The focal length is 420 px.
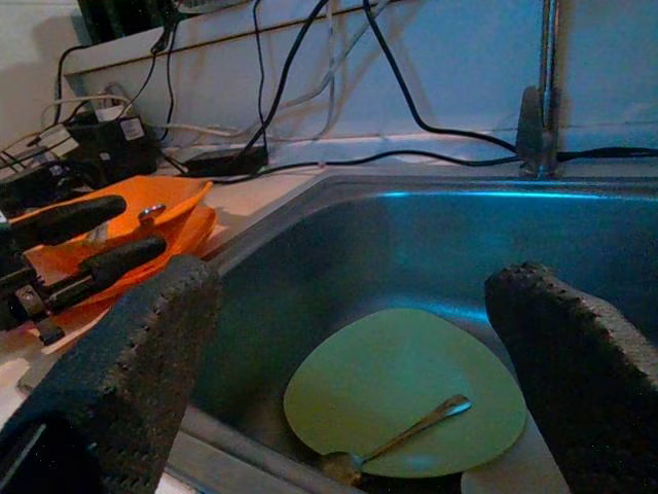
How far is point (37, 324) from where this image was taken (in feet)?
0.934

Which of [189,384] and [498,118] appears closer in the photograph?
[189,384]

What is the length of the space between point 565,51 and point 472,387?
0.358m

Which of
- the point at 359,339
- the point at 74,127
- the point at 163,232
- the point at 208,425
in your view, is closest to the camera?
the point at 208,425

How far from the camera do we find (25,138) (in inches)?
31.29

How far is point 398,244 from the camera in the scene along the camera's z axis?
0.507 meters

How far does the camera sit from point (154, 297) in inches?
2.91

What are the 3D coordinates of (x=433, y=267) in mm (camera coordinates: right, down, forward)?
(125, 31, 502)

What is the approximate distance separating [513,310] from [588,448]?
2.9cm

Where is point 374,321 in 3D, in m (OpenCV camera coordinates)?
(0.056, 0.100, 0.516)

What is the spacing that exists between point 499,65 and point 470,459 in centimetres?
40.1

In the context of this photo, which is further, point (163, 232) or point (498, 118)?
point (498, 118)

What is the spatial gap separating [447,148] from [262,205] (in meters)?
0.247

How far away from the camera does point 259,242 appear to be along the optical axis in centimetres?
42.8

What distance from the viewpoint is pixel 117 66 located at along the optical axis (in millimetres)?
785

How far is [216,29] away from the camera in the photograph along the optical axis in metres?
0.613

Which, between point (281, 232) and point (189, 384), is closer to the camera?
point (189, 384)

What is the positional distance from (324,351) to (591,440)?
431mm

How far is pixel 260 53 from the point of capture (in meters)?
0.594

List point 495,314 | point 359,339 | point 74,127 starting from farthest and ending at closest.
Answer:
1. point 74,127
2. point 359,339
3. point 495,314

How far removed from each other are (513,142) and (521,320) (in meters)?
0.454

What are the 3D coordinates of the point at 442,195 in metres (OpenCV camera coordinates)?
(0.127, -0.053, 0.465)

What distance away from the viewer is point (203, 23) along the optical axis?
621 millimetres
